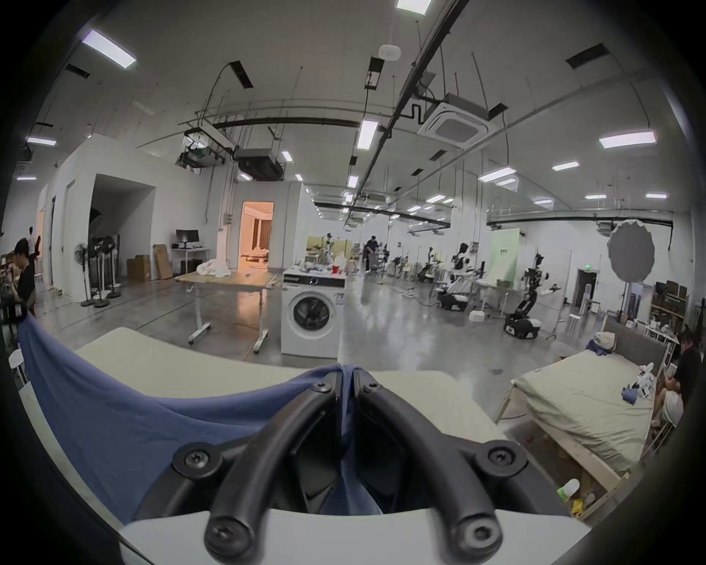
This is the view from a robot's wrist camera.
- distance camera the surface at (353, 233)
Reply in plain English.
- In camera coordinates, the surface at (353, 233) has a depth of 7.94 metres.
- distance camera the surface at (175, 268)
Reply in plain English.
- In camera coordinates, the surface at (175, 268) has a depth of 4.41 metres.
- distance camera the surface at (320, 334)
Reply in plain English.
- In camera coordinates, the surface at (320, 334) has a depth of 1.96 metres.
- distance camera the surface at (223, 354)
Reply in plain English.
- In camera coordinates, the surface at (223, 354) has a depth of 1.72 metres.
